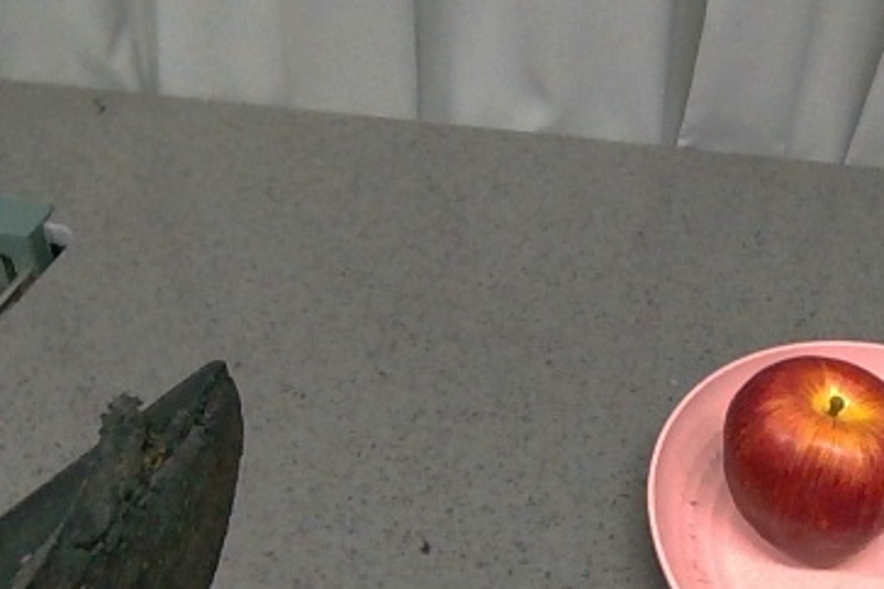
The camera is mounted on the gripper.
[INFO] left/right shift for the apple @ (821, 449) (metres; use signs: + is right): 0.10
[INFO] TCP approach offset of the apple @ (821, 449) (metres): 0.21
